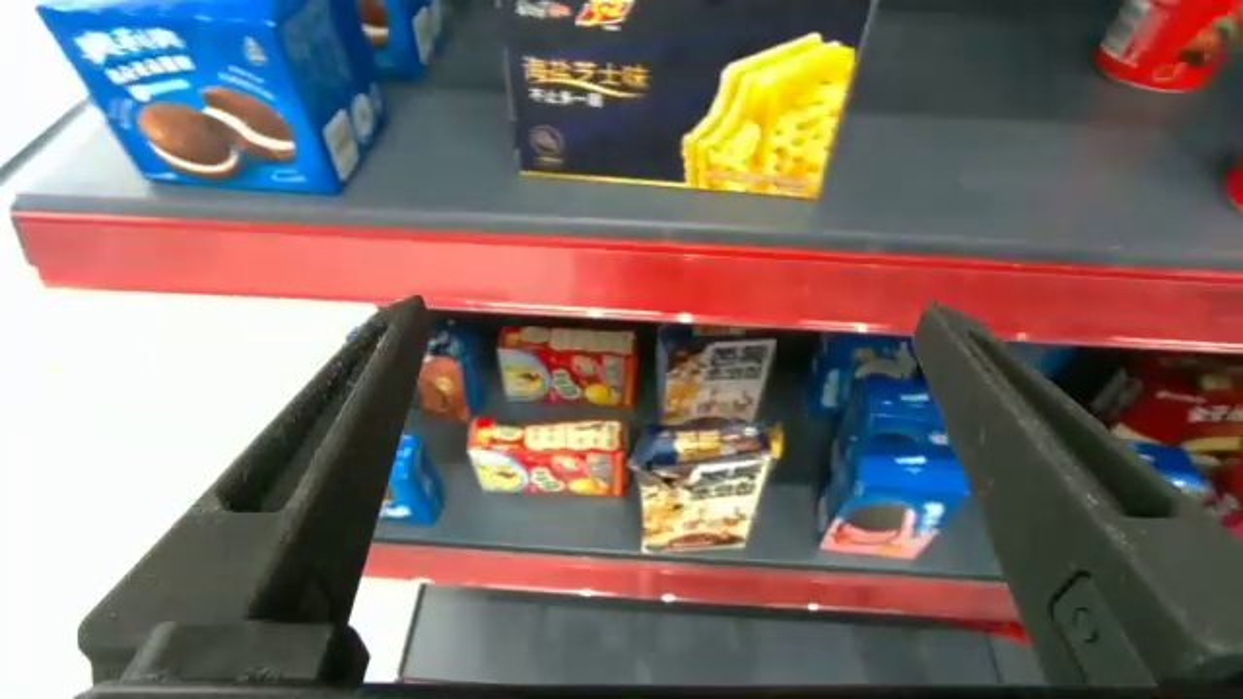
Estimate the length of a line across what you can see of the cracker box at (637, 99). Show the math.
Actual size ≈ 12.0 cm
Edge pixels: (511, 99), (845, 99)
Size in the image = 845 - 511 = 334 px
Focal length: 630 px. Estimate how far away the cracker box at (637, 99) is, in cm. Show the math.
Distance = focal length × actual size / size in the image = 630 × 12.0 / 334 = 22.6 cm
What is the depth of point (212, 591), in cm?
6.6
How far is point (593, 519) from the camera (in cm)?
63.4
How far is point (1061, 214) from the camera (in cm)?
29.7
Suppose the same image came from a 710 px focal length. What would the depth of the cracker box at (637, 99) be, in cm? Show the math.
Distance = focal length × actual size / size in the image = 710 × 12.0 / 334 = 25.5 cm
